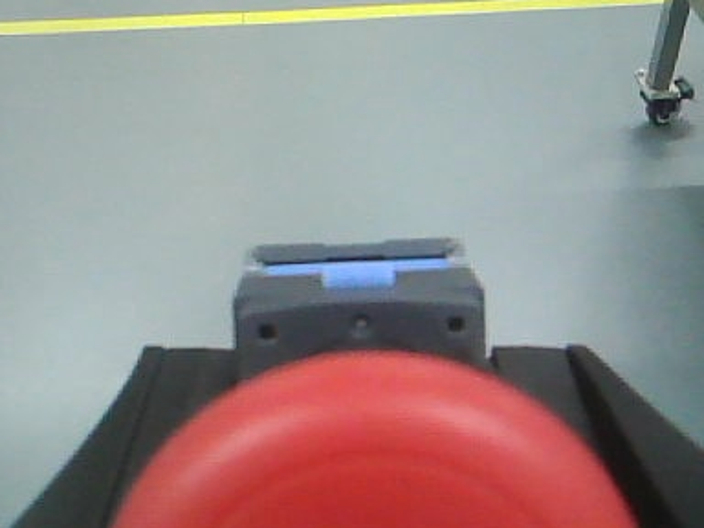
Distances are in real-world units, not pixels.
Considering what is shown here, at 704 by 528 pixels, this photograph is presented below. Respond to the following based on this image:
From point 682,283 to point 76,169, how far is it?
3.787 feet

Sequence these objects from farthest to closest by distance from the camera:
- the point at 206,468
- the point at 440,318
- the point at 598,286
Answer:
the point at 598,286
the point at 440,318
the point at 206,468

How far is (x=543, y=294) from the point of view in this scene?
1543 millimetres

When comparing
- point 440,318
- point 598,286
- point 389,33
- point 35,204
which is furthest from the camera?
point 389,33

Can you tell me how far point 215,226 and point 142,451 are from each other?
159.1 centimetres

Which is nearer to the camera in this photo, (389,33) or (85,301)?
(85,301)

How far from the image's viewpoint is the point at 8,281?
159.3 centimetres

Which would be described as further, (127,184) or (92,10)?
(92,10)

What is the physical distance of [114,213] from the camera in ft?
5.584

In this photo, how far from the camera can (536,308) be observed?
152.1 cm

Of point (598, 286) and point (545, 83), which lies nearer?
point (598, 286)

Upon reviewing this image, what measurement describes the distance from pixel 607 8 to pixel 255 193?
1053mm

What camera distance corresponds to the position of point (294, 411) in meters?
0.083

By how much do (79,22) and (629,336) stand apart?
58.75 inches

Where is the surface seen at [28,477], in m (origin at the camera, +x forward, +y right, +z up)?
(1.331, -0.455, -0.298)

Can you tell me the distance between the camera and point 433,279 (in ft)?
0.382

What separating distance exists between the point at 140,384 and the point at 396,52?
6.612 feet

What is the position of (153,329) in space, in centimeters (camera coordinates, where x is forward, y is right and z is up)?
(150.8, -32.5, -10.5)

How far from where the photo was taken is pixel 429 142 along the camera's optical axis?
6.012 ft

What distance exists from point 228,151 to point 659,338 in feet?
2.921

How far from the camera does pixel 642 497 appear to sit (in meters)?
0.092

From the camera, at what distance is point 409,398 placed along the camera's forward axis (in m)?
0.084

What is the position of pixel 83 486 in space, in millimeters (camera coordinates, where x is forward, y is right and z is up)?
(94, -27, -22)
